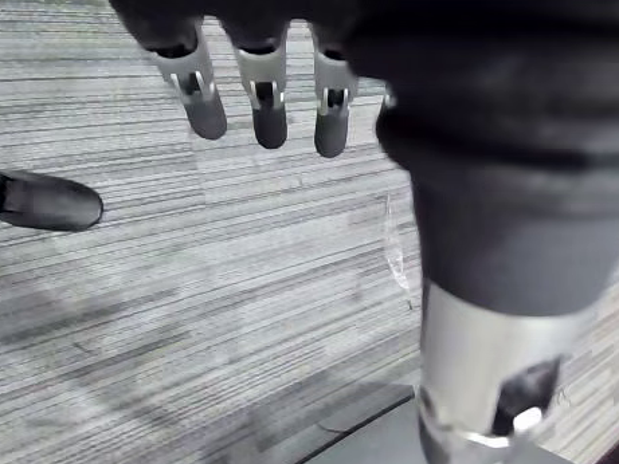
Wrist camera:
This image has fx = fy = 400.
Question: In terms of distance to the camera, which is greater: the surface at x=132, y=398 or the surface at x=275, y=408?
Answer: the surface at x=275, y=408

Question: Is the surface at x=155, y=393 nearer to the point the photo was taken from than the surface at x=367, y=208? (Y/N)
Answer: Y

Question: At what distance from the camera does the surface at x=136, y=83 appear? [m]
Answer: 0.550 m

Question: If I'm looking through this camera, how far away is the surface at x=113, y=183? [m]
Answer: 0.544 m

